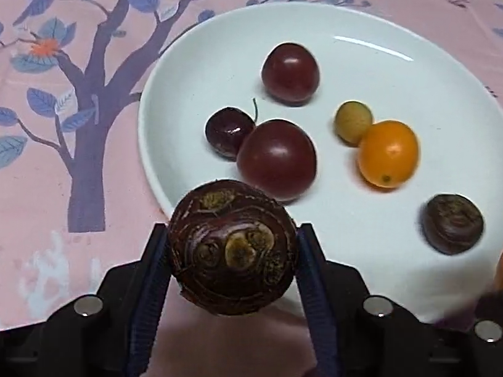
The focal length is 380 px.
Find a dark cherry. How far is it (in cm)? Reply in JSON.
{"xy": [290, 74], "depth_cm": 23.5}
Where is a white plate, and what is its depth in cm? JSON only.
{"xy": [372, 60], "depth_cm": 28.9}
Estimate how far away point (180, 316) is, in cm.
16.5
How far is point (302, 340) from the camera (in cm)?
16.0
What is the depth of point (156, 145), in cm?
19.7
